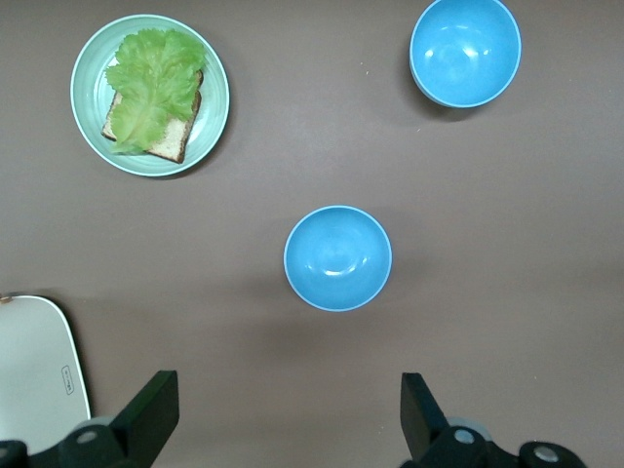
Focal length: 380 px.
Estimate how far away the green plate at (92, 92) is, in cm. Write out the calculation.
Actual span: about 20.0 cm
Edges: (70, 95), (228, 95)
Span in the image = 228 - 70 = 158 px
Distance = focal length * actual span / span in the image = 380 * 20.0 / 158 = 48.1 cm
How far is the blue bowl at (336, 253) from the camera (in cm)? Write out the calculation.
Actual span: about 13.6 cm
Edges: (284, 258), (391, 258)
Span in the image = 391 - 284 = 107 px
Distance = focal length * actual span / span in the image = 380 * 13.6 / 107 = 48.3 cm
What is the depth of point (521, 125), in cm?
50.8
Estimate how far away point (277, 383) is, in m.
0.544
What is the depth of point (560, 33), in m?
0.496
